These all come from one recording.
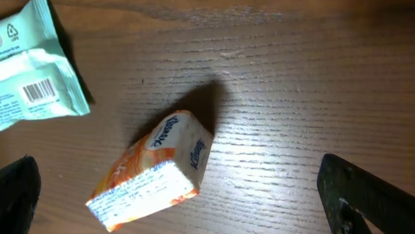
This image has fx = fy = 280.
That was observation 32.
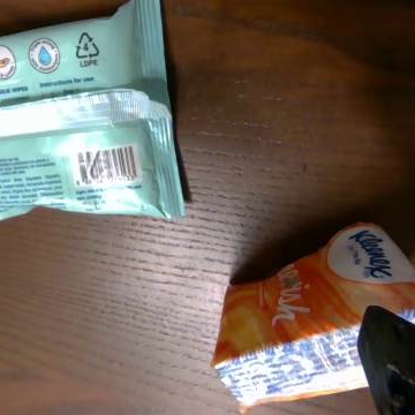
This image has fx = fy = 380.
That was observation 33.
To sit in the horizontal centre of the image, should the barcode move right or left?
right
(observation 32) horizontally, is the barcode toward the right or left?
left
